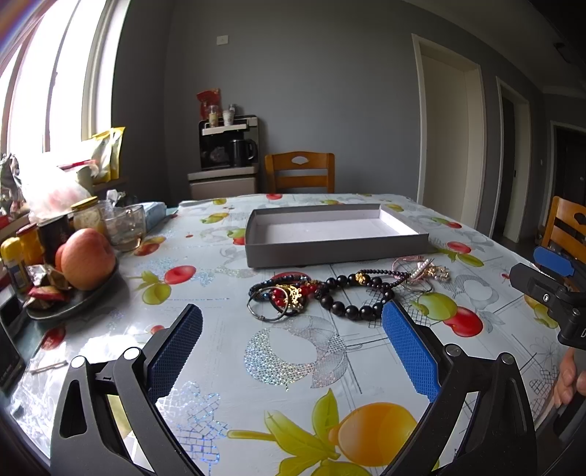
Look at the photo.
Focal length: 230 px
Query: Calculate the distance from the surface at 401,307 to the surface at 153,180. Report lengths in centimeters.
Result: Approx. 157.9 cm
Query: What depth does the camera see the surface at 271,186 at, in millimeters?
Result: Approx. 1324 mm
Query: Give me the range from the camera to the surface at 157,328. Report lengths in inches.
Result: Approx. 7.9 in
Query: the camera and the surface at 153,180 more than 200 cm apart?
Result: No
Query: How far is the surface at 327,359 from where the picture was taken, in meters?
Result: Approx. 0.173 m
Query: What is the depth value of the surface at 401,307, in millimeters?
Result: Approx. 97 mm
